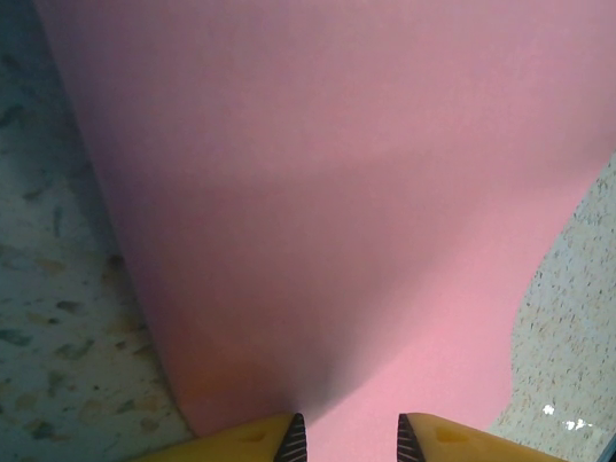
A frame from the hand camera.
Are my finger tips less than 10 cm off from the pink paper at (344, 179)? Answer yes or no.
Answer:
Yes
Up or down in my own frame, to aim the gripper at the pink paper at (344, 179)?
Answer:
Up
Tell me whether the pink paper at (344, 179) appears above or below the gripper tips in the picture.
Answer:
Above
